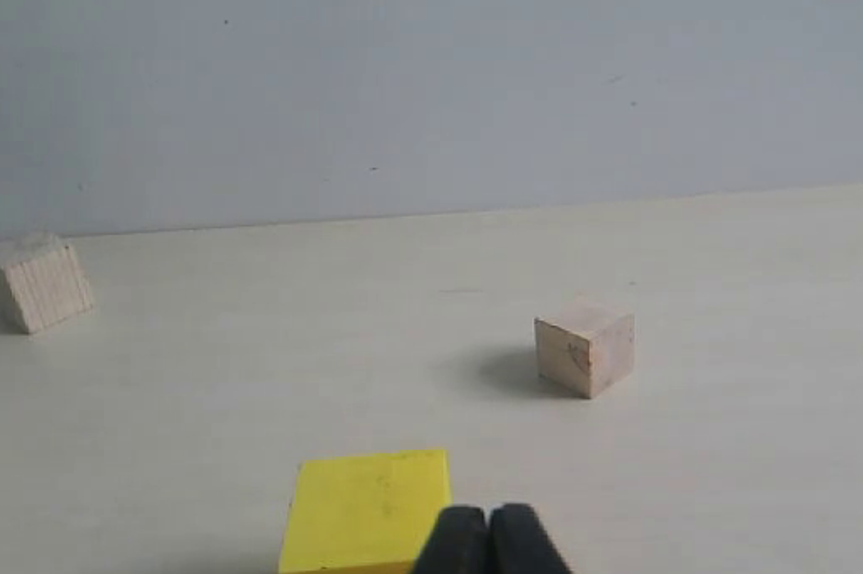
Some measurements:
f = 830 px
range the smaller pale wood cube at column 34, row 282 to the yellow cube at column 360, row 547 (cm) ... 39
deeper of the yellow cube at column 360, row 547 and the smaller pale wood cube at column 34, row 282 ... smaller pale wood cube
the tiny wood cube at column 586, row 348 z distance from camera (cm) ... 44
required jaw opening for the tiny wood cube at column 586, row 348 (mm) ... 55
